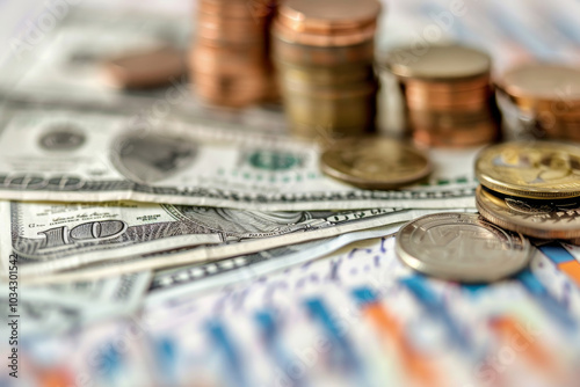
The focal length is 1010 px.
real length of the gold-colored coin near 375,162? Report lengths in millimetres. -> 24 millimetres
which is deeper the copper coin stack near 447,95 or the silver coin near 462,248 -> the copper coin stack
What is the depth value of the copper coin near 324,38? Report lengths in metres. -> 0.224 metres
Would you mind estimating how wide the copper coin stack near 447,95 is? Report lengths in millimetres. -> 24 millimetres
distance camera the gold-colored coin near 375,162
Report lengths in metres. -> 0.223 metres
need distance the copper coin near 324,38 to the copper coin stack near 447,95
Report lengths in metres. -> 0.030 metres
